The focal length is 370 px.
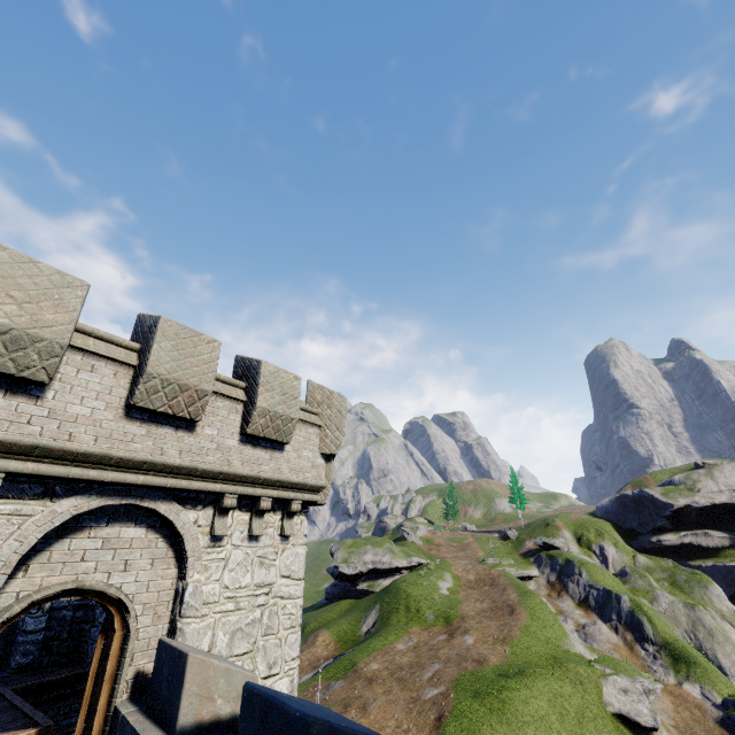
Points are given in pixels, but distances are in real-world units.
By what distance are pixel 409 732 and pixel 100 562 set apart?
26.6 meters

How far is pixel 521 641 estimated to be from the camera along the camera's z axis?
3086 centimetres

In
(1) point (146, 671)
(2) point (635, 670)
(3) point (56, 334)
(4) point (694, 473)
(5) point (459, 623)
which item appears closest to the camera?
(3) point (56, 334)

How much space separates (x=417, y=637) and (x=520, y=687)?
11775 mm

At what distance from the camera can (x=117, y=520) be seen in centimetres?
692

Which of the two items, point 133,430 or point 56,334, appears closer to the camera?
point 56,334

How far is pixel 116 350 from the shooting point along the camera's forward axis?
269 inches

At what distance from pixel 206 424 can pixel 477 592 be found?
45022 millimetres

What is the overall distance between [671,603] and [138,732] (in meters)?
59.2

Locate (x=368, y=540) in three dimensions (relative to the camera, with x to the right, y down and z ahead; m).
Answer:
(0.09, 26.51, 56.38)

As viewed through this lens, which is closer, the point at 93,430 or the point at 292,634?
the point at 93,430

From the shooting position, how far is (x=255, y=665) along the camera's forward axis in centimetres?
805

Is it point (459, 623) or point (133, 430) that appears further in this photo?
point (459, 623)

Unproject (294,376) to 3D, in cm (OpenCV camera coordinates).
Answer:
(-194, 23, 979)

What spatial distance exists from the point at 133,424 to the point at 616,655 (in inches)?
1773

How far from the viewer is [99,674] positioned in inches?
253

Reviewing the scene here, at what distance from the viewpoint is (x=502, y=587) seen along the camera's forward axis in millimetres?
41906

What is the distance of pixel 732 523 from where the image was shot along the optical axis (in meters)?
53.4

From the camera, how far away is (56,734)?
29.0 feet

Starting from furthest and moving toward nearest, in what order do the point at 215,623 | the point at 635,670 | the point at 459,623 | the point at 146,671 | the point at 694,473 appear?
the point at 694,473 → the point at 459,623 → the point at 635,670 → the point at 215,623 → the point at 146,671

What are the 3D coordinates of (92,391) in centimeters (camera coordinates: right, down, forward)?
(-476, 41, 636)

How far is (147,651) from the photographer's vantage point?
6.75 metres

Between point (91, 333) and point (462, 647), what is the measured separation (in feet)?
120
